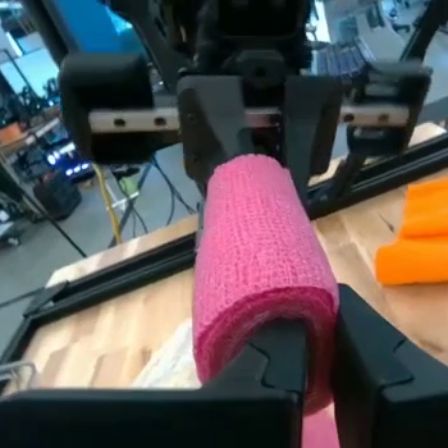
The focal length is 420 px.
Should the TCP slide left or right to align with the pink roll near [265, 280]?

Left

